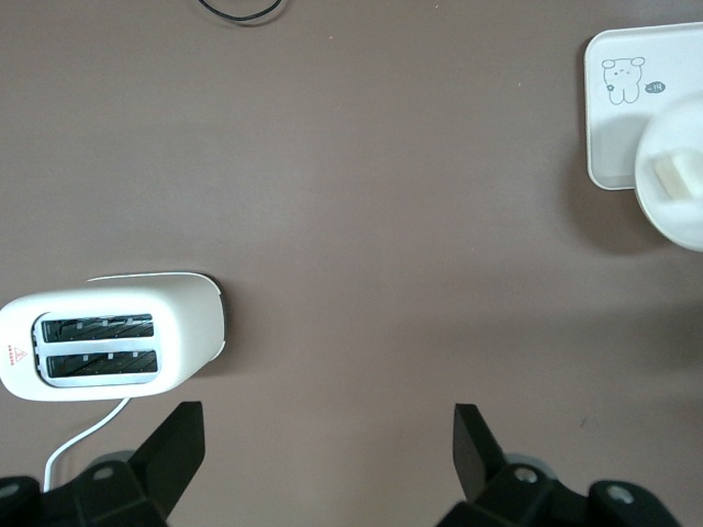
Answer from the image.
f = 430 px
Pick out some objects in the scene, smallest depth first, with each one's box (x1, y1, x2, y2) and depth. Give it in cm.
- white toaster: [0, 272, 225, 401], 50.7 cm
- white rectangular tray: [584, 22, 703, 190], 60.0 cm
- white plate: [635, 96, 703, 251], 60.7 cm

